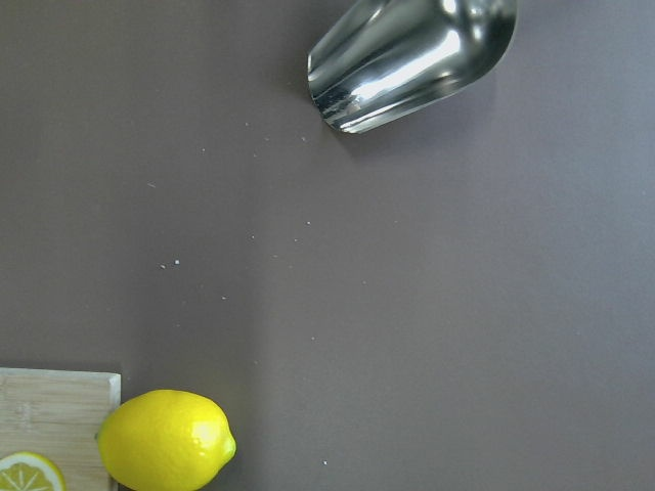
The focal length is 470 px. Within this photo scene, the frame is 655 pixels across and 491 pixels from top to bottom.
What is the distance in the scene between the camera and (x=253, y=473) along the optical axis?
35.1 cm

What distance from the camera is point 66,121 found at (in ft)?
1.137

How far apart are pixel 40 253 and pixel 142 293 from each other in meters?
0.080

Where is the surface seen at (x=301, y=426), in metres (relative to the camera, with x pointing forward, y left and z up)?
(0.352, 0.020, -0.135)

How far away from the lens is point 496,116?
353 millimetres

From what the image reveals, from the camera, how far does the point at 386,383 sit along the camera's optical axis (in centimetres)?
35.3

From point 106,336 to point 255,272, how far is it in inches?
4.67

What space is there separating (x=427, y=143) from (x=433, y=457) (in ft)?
0.771

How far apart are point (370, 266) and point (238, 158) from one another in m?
0.126

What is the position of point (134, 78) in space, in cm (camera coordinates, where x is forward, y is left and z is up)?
(34.7, 14.3, 12.2)

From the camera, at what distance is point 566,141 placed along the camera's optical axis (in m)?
0.354

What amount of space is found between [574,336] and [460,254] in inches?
4.20

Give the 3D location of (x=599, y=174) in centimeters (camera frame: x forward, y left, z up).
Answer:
(35.5, -20.3, 5.2)

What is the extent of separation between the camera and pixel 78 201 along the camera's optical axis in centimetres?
34.7

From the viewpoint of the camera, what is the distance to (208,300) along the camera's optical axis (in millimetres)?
350

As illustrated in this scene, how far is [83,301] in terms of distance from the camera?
1.142 ft

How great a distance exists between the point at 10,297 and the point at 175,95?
0.191 metres

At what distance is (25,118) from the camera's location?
1.135 feet
